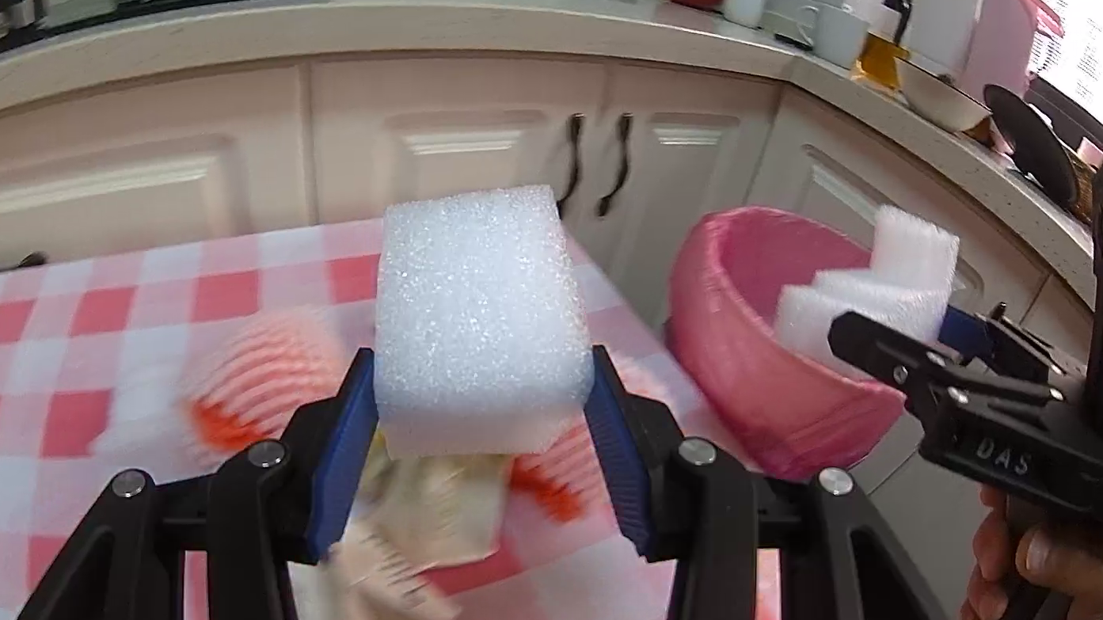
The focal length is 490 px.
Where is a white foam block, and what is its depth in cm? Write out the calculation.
Position in the image: (482, 339)
Opposite edges: (375, 335), (584, 314)
Span in the image = sqrt((584 - 375)^2 + (335 - 314)^2) = 210 px
Real span: about 5.2 cm
Distance = focal length * real span / span in the image = 490 * 5.2 / 210 = 12.1 cm
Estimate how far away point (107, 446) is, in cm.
16.7
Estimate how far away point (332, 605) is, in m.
0.145
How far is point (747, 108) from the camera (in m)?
0.560
